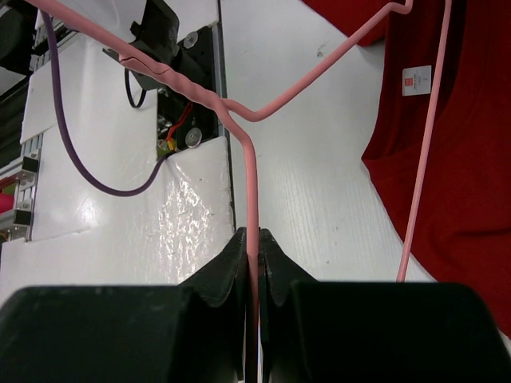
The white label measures 0.025 meters across.
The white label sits 0.295 meters from the camera.
